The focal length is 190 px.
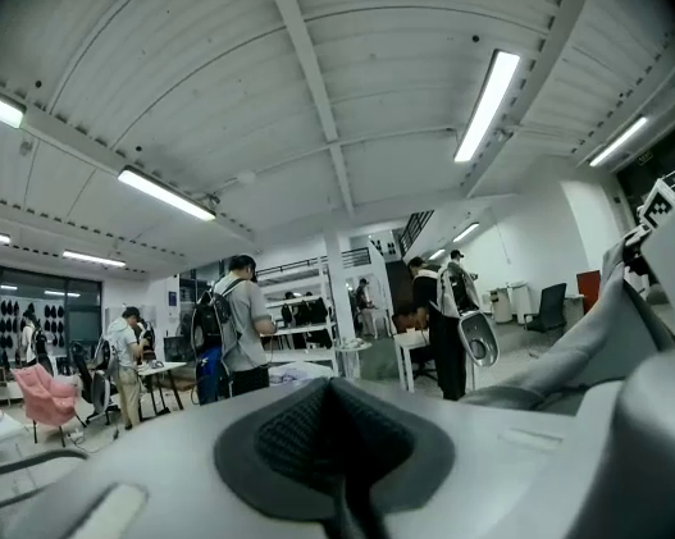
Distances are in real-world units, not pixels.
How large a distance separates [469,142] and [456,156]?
8.34 inches

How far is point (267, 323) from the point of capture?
1218 mm

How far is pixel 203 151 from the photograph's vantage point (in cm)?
153.4

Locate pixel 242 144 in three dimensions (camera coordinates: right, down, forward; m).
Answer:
(-0.914, -1.265, 1.619)

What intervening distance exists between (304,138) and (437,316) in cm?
209.2

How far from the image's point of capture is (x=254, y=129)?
150.6cm

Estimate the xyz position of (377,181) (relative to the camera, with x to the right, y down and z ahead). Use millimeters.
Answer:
(577, -1278, 2661)

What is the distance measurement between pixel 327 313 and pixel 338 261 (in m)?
1.006

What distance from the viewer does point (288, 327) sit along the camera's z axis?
8.808 feet

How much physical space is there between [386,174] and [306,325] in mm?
2362

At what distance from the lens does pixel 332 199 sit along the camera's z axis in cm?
296.5

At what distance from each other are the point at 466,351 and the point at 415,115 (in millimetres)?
2182

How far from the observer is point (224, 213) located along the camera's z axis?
2677 millimetres

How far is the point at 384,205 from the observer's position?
10.507 ft

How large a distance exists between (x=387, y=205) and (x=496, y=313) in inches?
131.52

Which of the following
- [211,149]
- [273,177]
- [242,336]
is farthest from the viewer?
[273,177]

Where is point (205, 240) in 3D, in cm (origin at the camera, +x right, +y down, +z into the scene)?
(-254.8, -61.2, 328.0)

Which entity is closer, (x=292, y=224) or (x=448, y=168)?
(x=448, y=168)

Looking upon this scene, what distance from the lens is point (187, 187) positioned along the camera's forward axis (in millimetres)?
1912

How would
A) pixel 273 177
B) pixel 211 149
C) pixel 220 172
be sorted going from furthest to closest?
pixel 273 177
pixel 220 172
pixel 211 149

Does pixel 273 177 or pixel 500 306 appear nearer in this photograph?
pixel 273 177

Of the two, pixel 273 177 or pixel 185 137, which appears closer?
pixel 185 137

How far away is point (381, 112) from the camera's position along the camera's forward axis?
1.552 m
